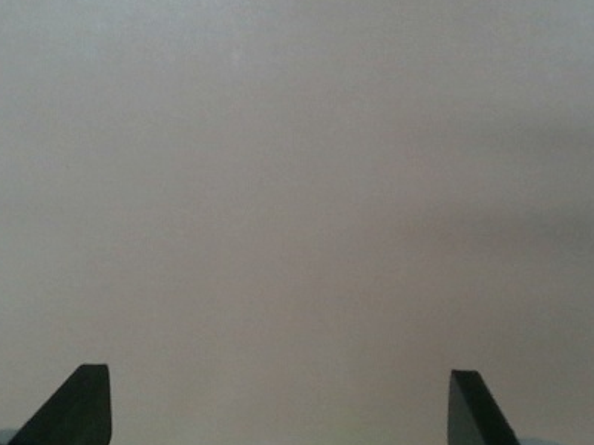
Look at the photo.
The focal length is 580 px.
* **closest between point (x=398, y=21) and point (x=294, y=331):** point (x=398, y=21)
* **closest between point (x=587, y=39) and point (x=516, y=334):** point (x=587, y=39)
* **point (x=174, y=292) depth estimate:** 669mm
